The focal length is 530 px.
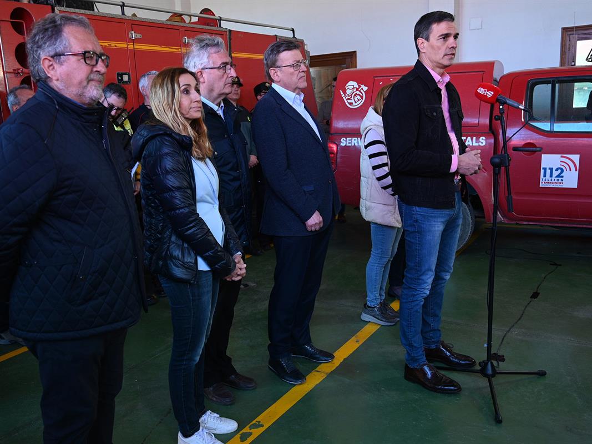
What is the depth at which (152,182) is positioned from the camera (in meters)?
2.31

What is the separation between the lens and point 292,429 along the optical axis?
2804 millimetres

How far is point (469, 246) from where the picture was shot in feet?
20.4

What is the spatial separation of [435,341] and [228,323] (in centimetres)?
131

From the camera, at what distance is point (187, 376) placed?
96.8 inches

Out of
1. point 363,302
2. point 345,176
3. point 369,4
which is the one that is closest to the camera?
point 363,302

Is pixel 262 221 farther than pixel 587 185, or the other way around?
pixel 587 185

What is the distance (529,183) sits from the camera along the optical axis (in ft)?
16.9

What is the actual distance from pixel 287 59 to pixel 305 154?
1.81 ft

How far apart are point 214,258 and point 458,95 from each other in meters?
1.74

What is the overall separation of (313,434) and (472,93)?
390 centimetres

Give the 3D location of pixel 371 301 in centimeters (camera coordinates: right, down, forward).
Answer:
(60, 63, 419)

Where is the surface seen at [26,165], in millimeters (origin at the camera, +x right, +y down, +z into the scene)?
(-820, -171, 1633)

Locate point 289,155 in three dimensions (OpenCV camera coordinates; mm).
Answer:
(-38, -385, 3064)

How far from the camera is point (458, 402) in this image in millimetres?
2979

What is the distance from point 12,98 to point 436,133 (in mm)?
3470

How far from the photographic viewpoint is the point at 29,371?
3624mm

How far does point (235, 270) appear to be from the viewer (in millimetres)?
2522

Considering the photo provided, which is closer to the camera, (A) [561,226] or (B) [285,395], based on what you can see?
(B) [285,395]

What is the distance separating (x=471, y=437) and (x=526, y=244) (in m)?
4.10

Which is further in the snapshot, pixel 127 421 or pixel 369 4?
pixel 369 4

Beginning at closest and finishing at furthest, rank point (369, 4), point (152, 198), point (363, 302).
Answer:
point (152, 198)
point (363, 302)
point (369, 4)

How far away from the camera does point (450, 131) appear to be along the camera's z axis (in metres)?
2.95
